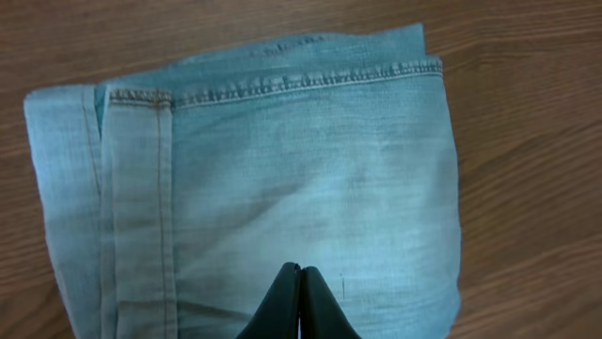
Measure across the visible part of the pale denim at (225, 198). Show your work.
Actual span ≈ 26.7 cm
Edges: (45, 213), (457, 179)
Apparent span = √((457 − 45)² + (213 − 179)²) = 413 px
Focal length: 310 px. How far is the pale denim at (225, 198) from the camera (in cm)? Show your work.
Distance = focal length × actual span / apparent span = 310 × 26.7 / 413 = 20.0 cm
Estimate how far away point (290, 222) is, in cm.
19.2
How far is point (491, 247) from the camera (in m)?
0.300
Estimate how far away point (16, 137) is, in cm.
20.3
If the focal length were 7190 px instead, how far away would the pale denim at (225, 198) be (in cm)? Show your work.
Distance = focal length × actual span / apparent span = 7190 × 26.7 / 413 = 464.8 cm
